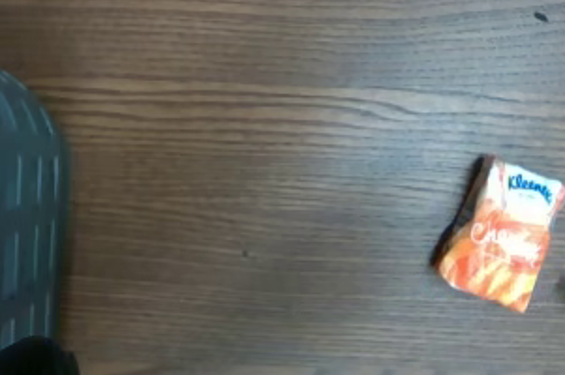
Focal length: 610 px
**A crop window starts centred on the image; to move it farther from the orange tissue pack, should it slide left or right?
[1] right [2] left**
2

**For a person standing where the camera is and facing the same way, which hand, left or right, is farther from the orange tissue pack?
[1] right [2] left**
2

